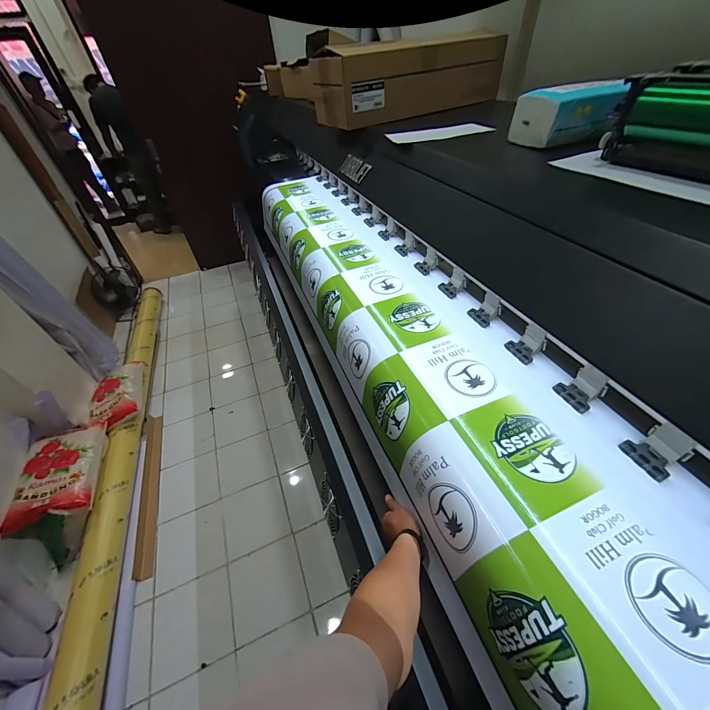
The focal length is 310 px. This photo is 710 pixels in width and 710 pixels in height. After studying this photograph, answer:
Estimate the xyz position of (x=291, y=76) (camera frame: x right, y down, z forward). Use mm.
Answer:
(-273, -1206, 1337)

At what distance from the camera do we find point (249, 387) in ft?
7.13

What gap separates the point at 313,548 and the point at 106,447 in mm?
1270

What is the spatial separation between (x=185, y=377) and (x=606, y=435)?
2.47 metres

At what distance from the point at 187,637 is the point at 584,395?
1658mm

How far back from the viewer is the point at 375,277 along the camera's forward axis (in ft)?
3.21

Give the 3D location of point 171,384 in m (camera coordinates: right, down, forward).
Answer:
(-1.354, 0.221, 2.277)

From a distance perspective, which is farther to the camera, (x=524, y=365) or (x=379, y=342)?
(x=379, y=342)

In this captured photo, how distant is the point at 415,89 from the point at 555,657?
1.12 metres

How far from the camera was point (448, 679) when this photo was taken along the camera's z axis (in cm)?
69.0

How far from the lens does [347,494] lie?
0.67 m

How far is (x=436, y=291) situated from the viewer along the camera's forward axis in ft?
2.95

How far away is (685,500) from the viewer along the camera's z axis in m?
0.46

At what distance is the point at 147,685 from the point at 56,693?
272 mm

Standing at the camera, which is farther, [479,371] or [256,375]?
[256,375]

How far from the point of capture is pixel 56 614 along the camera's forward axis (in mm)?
1305

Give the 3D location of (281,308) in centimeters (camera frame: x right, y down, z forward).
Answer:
(-27.7, -17.5, 116.7)

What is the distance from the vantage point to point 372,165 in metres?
0.70

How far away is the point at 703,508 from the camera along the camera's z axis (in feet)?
1.50

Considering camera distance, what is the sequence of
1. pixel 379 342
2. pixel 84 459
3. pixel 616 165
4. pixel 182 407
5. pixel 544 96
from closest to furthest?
pixel 616 165 < pixel 544 96 < pixel 379 342 < pixel 84 459 < pixel 182 407

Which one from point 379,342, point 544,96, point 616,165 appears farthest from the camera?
point 379,342

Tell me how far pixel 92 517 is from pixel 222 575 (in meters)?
0.69
